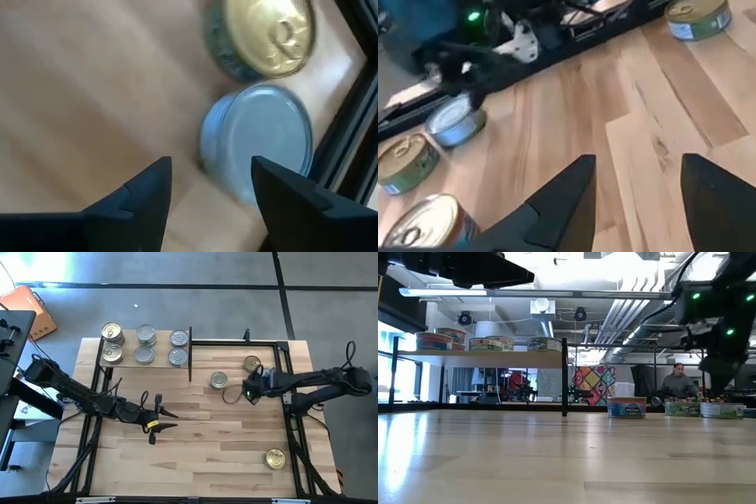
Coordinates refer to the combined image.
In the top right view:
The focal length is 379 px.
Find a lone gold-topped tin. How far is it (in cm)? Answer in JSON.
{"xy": [697, 14], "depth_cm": 49.6}
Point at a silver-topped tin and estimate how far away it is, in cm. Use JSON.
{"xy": [455, 121], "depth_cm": 53.0}
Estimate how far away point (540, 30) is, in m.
0.590
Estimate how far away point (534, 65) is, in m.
0.619
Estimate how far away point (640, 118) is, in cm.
42.8
